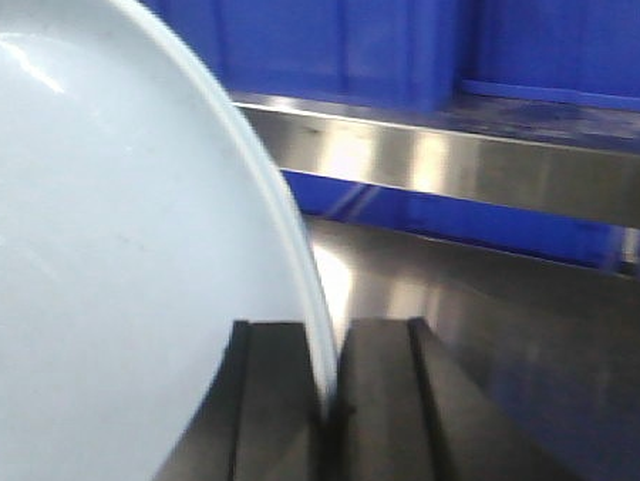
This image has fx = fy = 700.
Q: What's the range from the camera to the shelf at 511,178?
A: 56.0 centimeters
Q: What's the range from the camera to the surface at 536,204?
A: 55.4 centimeters
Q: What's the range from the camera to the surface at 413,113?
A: 62.2 centimeters
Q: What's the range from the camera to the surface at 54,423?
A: 17.4 centimeters
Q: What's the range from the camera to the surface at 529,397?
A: 49.2 centimeters
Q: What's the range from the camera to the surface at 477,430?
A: 8.7 centimeters
